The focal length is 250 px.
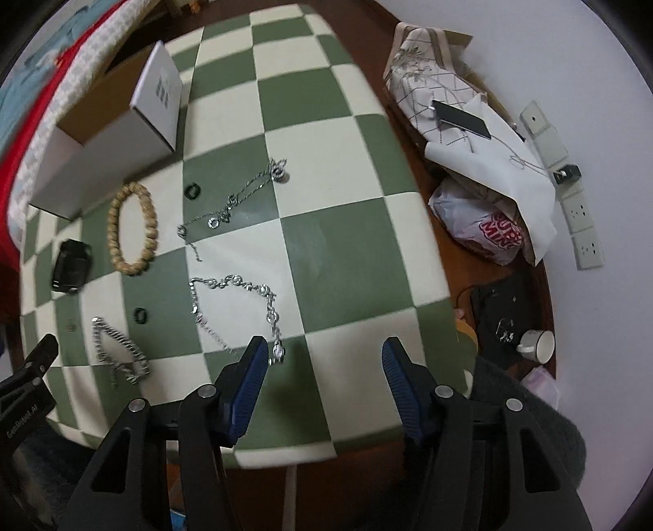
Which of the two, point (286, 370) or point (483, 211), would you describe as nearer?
point (286, 370)

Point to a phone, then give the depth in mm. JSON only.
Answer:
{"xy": [457, 119], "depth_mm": 434}

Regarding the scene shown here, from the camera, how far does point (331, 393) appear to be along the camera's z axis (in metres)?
0.155

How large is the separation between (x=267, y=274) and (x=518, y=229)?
50.3 cm

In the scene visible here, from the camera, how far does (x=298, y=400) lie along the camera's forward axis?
15.4 cm

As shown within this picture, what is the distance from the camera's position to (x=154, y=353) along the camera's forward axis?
0.158m

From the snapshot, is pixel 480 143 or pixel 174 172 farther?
pixel 480 143

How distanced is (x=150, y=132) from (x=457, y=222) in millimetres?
593

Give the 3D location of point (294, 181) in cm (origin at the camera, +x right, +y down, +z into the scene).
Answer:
(-2.2, -6.9, 17.2)

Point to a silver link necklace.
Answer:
(272, 316)

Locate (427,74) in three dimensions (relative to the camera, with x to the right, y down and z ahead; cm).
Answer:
(26.5, -52.6, 45.5)

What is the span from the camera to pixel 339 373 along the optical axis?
0.514ft

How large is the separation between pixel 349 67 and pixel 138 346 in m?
0.321

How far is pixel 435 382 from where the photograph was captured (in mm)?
80

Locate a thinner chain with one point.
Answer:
(232, 200)

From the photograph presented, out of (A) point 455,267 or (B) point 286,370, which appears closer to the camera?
(B) point 286,370

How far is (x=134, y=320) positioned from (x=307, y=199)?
0.169 meters

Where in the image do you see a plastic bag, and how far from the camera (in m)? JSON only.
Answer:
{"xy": [490, 233], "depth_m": 0.460}

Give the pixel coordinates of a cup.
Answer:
(539, 345)

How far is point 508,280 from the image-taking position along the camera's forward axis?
0.574 meters

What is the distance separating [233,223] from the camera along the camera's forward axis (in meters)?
0.168

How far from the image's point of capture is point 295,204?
0.169 metres
